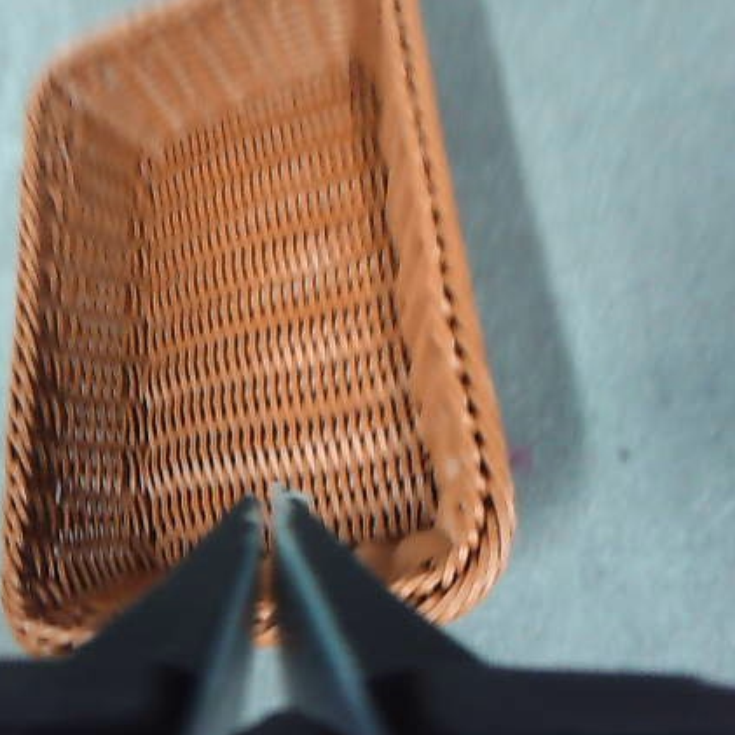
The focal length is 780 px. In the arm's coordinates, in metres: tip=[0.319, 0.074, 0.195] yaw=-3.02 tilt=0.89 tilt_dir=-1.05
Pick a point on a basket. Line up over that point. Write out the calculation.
Basket: at (247, 316)
Spot straight below the gripper: (450, 601)
Error right in the picture ≈ -0.092 m
Error up in the picture ≈ 0.135 m
Picture right, in the arm's axes = (cos(yaw), sin(yaw)) = (cos(-3.02), sin(-3.02)) = (-0.993, -0.121)
Picture up, in the arm's axes = (-sin(yaw), cos(yaw)) = (0.121, -0.993)
Move = error right * picture right + error up * picture up = -0.092 * (-0.993, -0.121) + 0.135 * (0.121, -0.993) = (0.108, -0.123) m
Target = tip + move = (0.319, 0.074) + (0.108, -0.123) = (0.427, -0.049) m
Length of the move = sqrt(0.108^2 + (-0.123)^2) = 0.164 m
Lined up already (within 0.02 m)? 0.164 >= 0.02, so no
